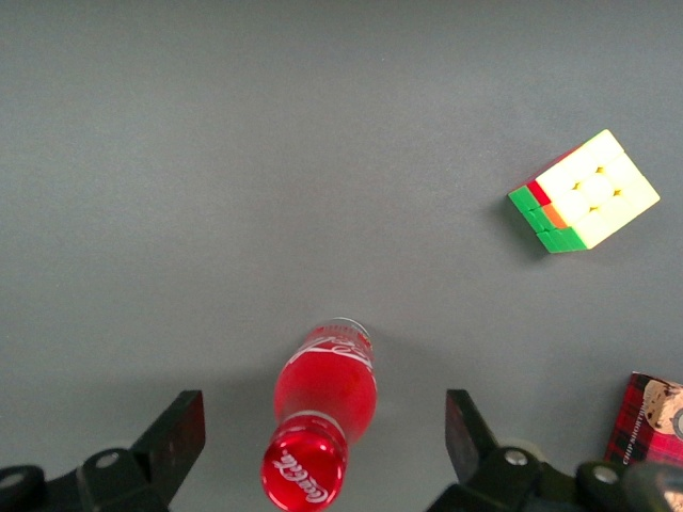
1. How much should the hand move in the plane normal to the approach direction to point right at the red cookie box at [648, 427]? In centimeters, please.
Aligning the claw with the red cookie box at [648, 427] in gripper coordinates takes 21.2 cm to the right and 7.7 cm down.
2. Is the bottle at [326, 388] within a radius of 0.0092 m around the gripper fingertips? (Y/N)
N
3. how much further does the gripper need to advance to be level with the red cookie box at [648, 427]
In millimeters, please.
The red cookie box at [648, 427] is 111 mm ahead.
